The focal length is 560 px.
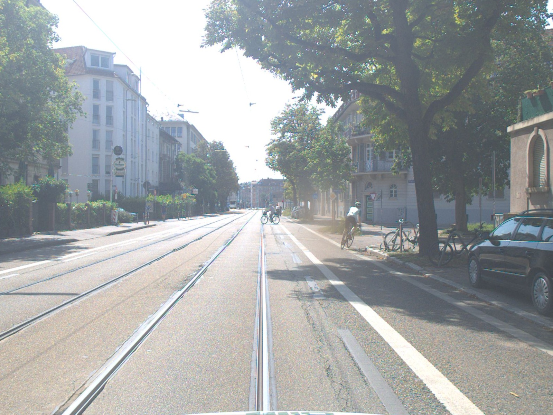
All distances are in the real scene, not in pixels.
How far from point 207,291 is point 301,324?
3225 millimetres

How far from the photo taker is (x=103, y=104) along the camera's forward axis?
62.7 meters

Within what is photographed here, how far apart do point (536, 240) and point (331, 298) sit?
3.33 m

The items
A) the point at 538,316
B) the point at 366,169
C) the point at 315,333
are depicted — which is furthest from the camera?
the point at 366,169

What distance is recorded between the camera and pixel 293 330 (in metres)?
6.83

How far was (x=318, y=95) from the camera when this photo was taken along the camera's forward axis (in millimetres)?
20526

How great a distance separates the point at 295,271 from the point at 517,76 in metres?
20.2

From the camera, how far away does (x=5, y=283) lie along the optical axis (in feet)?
35.3

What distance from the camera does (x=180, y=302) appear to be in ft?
28.9

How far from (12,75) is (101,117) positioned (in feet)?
140

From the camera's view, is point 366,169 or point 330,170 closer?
point 330,170

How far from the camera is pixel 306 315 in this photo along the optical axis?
25.8 feet

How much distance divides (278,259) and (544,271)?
345 inches

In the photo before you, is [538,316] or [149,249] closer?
[538,316]

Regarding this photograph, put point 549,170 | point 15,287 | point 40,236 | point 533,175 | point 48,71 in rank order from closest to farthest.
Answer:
point 15,287 → point 549,170 → point 533,175 → point 48,71 → point 40,236

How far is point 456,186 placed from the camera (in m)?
32.8

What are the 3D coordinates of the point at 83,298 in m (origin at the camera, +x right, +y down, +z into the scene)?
(-3.18, 1.43, 9.12)

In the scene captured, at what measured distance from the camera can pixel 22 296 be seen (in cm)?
922

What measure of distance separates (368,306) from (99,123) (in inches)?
2326

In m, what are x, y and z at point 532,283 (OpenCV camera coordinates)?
(4.01, 1.13, 8.89)

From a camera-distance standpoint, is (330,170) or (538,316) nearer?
(538,316)

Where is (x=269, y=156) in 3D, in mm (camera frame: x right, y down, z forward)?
(-863, -5691, 64738)

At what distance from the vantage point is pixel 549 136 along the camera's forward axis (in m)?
17.9
